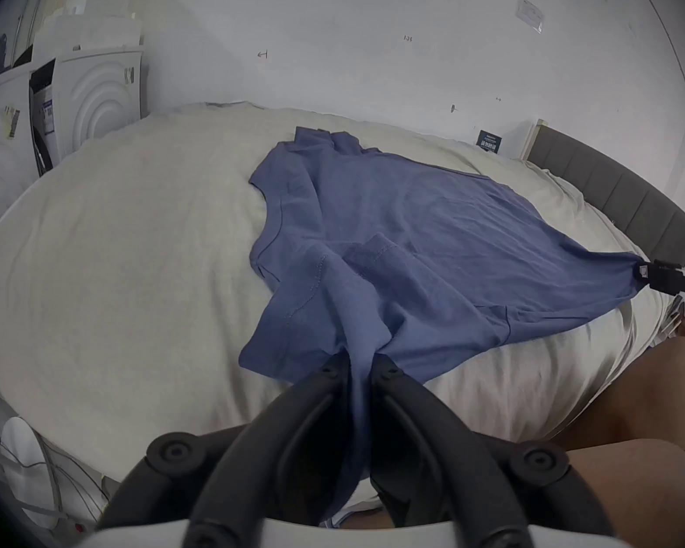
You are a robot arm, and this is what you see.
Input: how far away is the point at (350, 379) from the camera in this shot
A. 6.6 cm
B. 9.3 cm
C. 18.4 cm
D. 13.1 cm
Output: B
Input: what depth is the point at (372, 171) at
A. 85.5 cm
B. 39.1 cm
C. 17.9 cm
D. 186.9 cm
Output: B
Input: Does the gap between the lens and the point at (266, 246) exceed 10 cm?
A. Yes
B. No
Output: A
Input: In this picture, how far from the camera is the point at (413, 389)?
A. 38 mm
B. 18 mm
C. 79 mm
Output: C
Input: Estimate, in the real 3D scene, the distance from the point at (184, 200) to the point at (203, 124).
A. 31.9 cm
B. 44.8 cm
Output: B
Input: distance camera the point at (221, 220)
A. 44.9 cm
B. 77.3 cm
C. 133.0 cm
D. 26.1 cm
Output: D
